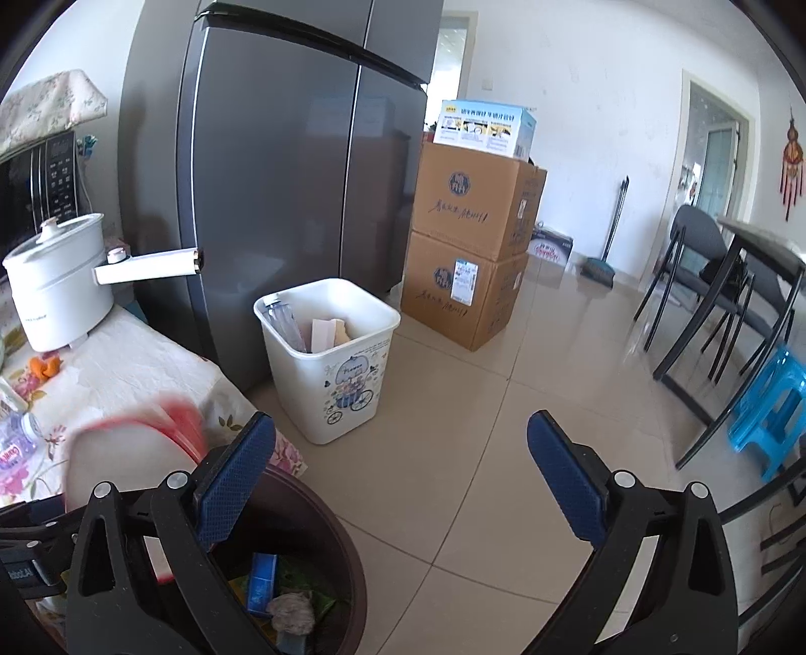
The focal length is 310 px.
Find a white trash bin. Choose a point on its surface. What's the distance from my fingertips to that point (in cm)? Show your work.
Where the fingertips would meet: pixel (405, 414), depth ~ 12.9 cm
White trash bin: pixel (328, 392), depth ~ 53.0 cm
Ahead = object depth - fingertip depth = 53.0 - 12.9 = 40.1 cm
Right of the fingertips ~ -13.2 cm
Down from the fingertips ~ 7.5 cm
Straight-line distance = sqrt(ahead**2 + right**2 + down**2) = sqrt(40.1**2 + (-13.2)**2 + 7.5**2) = 42.9 cm
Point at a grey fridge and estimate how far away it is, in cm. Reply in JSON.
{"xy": [270, 130], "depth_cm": 44.7}
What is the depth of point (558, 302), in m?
1.463
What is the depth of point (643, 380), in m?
0.969
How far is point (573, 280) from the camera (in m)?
1.842
